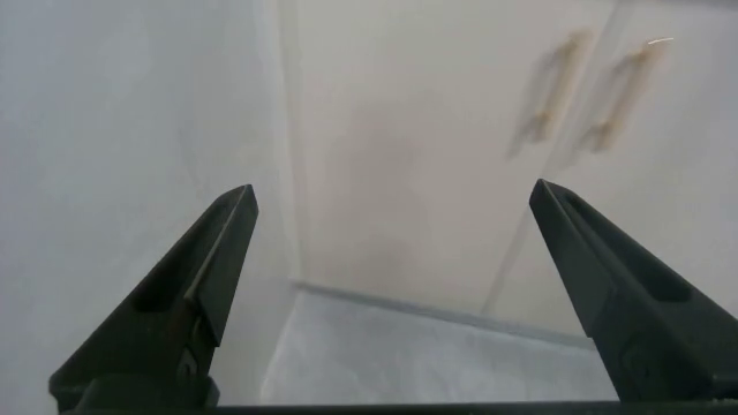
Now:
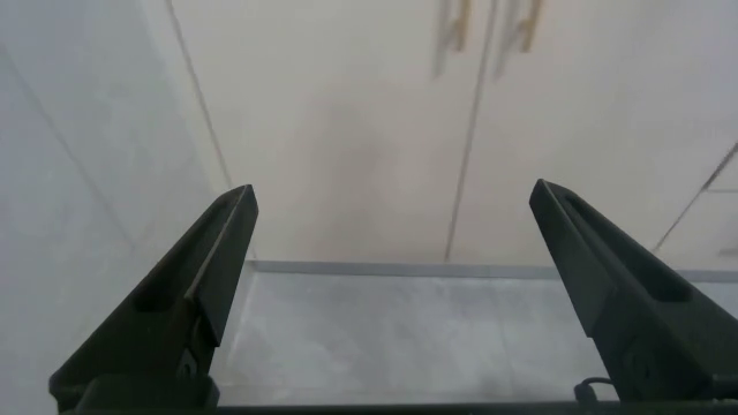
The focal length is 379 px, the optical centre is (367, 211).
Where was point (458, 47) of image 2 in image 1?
[535, 139]
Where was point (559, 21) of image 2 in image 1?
[635, 127]
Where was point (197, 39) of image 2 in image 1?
[303, 98]
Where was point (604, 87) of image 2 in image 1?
[668, 187]
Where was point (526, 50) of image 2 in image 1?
[599, 147]
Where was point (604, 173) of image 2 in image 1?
hidden
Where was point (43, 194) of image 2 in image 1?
[176, 232]
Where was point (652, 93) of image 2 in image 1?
[714, 199]
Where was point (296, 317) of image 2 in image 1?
[333, 343]
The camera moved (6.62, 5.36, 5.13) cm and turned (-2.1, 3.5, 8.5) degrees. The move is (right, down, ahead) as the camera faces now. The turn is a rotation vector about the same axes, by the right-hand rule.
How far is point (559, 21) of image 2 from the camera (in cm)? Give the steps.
In image 1: (635, 127)
Lens distortion: small
Corrected for the turn = (635, 127) rotated by (2.1, -3.5, -8.5) degrees = (589, 80)
Disparity in y = 80 - 21 = 59 px
Pixels from centre = 80 - 211 = -131 px
Depth = (focal length · move down - pixels from centre · move ahead) / disparity = (379 · 5.36 - (-131) · 5.13) / 59 = (2031.44 - (-672.03)) / 59 = 2703.47 / 59 = 45.8 cm
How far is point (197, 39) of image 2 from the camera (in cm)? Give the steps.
In image 1: (303, 98)
Lens distortion: small
Corrected for the turn = (303, 98) rotated by (2.1, -3.5, -8.5) degrees = (261, 94)
Disparity in x = 261 - 197 = 64 px
Pixels from centre = 261 - 367 = -106 px
Depth = (focal length · move right - pixels from centre · move ahead) / disparity = (379 · 6.62 - (-106) · 5.13) / 64 = (2508.98 - (-543.78)) / 64 = 3052.76 / 64 = 47.7 cm
